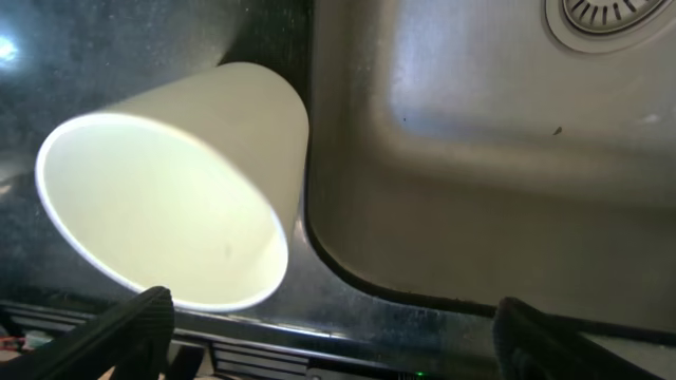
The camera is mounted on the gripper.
* **the spot at <507, 342> distance from lens:** 8.7 cm.
* **estimated depth of the spot at <226, 286>:** 12.2 cm.
* **the spot at <514, 347> depth estimate:** 8.3 cm.
* **the spot at <514, 93> compared to the spot at <93, 151>, nearer:** The spot at <93, 151>.
* **the spot at <482, 57> distance to camera:** 18.5 cm.
* **the spot at <511, 27> z distance from camera:** 17.6 cm.
